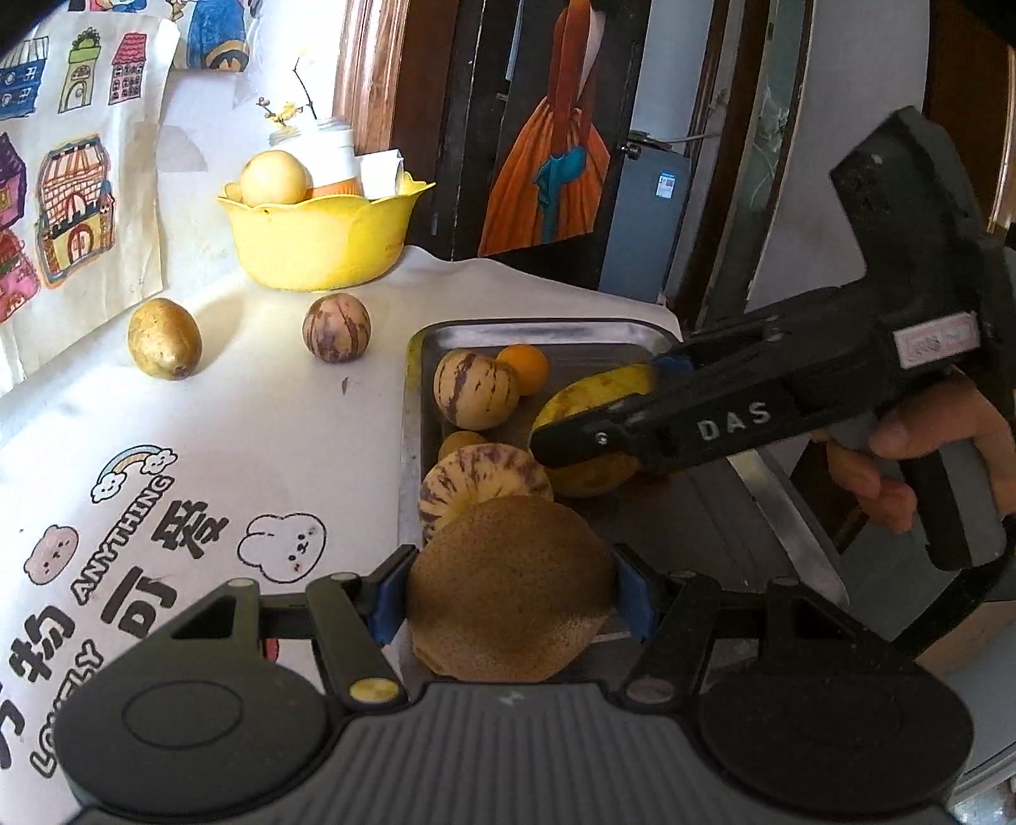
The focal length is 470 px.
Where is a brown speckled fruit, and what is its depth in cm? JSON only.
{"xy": [508, 584], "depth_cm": 11.0}
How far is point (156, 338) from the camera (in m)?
0.235
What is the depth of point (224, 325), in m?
0.329
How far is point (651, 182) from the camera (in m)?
1.537
